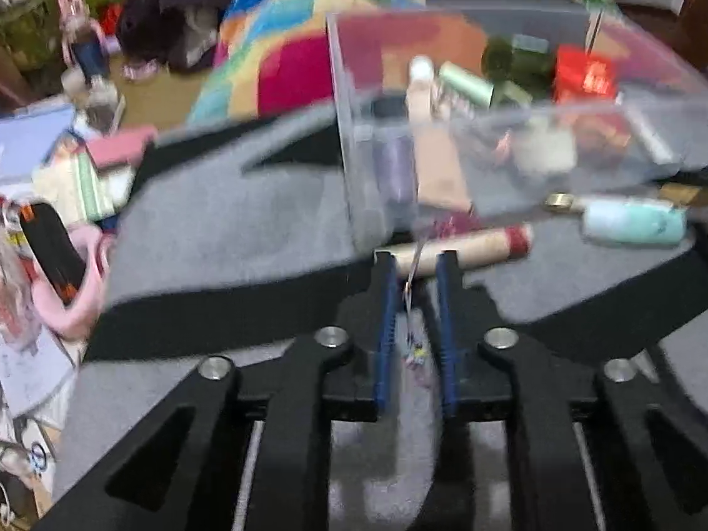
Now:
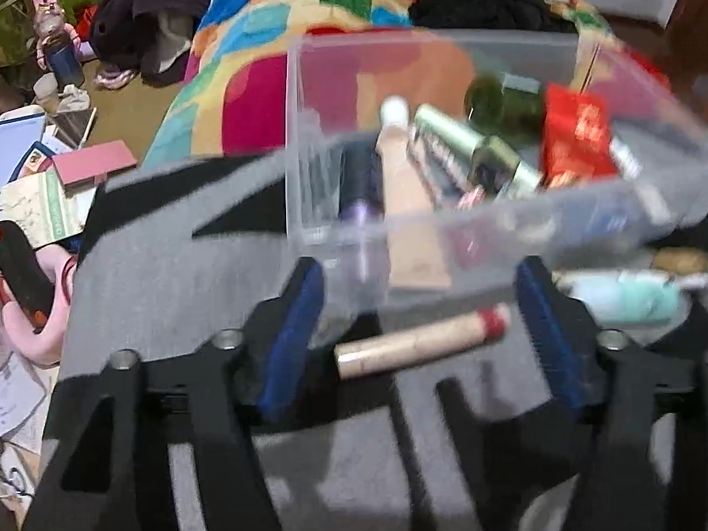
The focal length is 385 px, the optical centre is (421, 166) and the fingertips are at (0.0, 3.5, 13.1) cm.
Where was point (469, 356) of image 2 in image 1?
[495, 269]
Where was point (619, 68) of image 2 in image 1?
[624, 32]
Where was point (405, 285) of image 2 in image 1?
[432, 200]
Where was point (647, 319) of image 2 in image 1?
[654, 238]
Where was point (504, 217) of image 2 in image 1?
[518, 133]
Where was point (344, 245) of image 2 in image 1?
[379, 156]
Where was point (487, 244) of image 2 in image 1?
[506, 163]
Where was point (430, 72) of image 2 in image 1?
[448, 43]
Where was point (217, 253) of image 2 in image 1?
[264, 184]
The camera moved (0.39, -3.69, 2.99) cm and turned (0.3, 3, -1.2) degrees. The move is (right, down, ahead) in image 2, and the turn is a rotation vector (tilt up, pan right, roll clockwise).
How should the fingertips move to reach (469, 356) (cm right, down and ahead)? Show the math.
Match in image 1: (495, 269)
Lens distortion: too large to triangulate
Depth ≈ 16.6 cm
Right of the camera ≈ 2.3 cm
Down from the camera ≈ 9.1 cm
From the fingertips = (right, down, depth) − fingertips = (2.3, 9.1, 16.6) − (0.0, 3.5, 13.1) = (2.3, 5.6, 3.5) cm
Between the fingers? no
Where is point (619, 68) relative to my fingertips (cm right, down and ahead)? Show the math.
Match in image 1: (624, 32)
Lens distortion: too large to triangulate
Depth ≈ 27.9 cm
Right of the camera ≈ 16.2 cm
Down from the camera ≈ -8.1 cm
From the fingertips = (right, down, depth) − fingertips = (16.2, -8.1, 27.9) − (0.0, 3.5, 13.1) = (16.2, -11.6, 14.8) cm
Between the fingers? no
